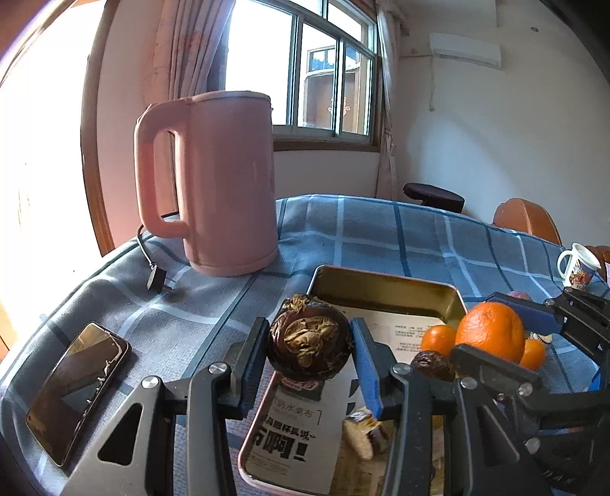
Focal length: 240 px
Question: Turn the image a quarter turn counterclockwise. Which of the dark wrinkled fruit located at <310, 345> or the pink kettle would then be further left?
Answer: The pink kettle

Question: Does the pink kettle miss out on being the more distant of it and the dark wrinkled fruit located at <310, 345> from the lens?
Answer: No

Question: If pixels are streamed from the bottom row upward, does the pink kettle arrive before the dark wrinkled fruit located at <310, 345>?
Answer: No

